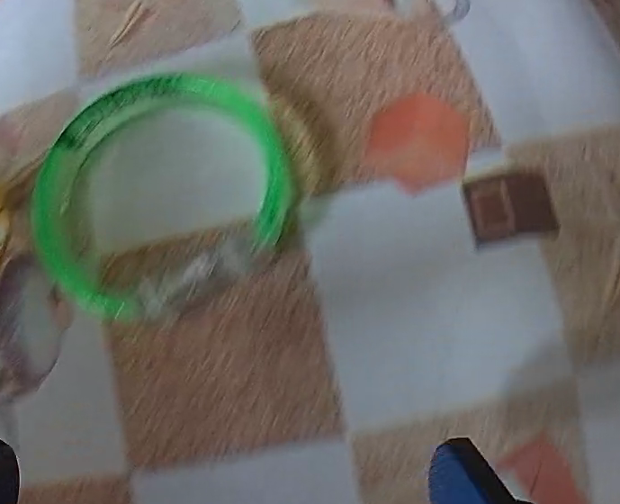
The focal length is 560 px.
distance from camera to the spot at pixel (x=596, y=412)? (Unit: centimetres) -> 13.4 centimetres
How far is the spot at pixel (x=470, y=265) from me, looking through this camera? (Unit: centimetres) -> 14.9 centimetres
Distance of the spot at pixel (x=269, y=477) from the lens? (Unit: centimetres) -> 14.0 centimetres
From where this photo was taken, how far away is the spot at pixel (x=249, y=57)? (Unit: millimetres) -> 175 millimetres
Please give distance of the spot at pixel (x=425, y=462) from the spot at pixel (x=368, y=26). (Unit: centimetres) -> 13.4 centimetres
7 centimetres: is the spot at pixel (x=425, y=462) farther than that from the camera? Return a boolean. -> true
